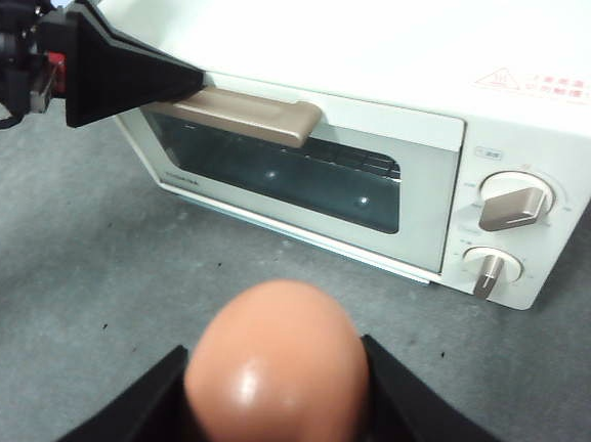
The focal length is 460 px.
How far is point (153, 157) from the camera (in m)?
0.44
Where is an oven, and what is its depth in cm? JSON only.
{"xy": [428, 132], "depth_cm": 24.4}
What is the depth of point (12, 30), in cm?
23.8
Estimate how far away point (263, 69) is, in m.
0.27
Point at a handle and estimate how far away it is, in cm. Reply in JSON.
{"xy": [253, 116], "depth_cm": 27.0}
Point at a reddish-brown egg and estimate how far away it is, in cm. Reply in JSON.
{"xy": [275, 379], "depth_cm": 8.6}
